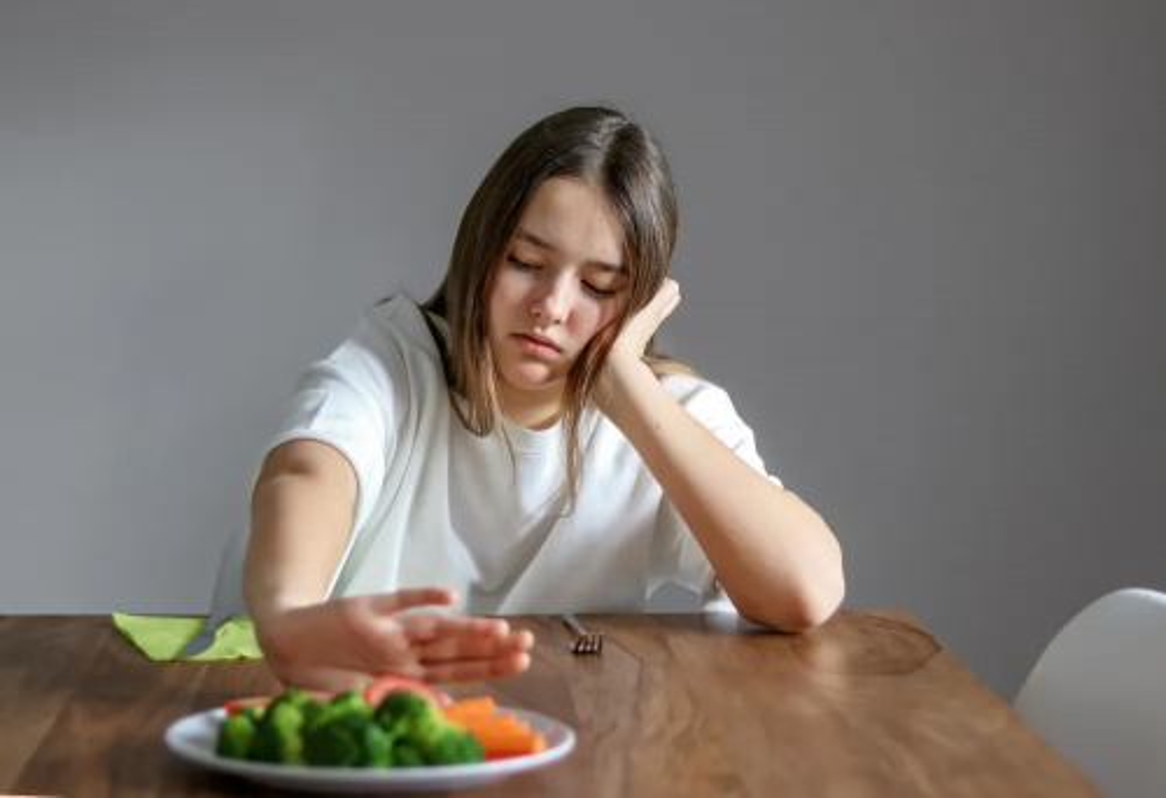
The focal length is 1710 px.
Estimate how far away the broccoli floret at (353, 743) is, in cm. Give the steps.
Opposite edges: (304, 738), (392, 741)
True size ≈ 5.3 cm
Apparent size = sqrt((392 - 304)^2 + (741 - 738)^2) = 88 px
Depth = focal length * true size / apparent size = 1710 * 5.3 / 88 = 103.0 cm
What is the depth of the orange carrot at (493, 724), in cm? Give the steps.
Opposite edges: (458, 724), (528, 725)
True size ≈ 4.5 cm
Apparent size = sqrt((528 - 458)^2 + (725 - 724)^2) = 70 px
Depth = focal length * true size / apparent size = 1710 * 4.5 / 70 = 109.9 cm
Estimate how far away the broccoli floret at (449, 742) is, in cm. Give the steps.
Opposite edges: (422, 749), (480, 744)
True size ≈ 3.6 cm
Apparent size = sqrt((480 - 422)^2 + (749 - 744)^2) = 58 px
Depth = focal length * true size / apparent size = 1710 * 3.6 / 58 = 106.1 cm
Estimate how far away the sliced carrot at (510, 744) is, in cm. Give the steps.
Opposite edges: (483, 748), (545, 743)
True size ≈ 4.0 cm
Apparent size = sqrt((545 - 483)^2 + (748 - 743)^2) = 62 px
Depth = focal length * true size / apparent size = 1710 * 4.0 / 62 = 110.3 cm
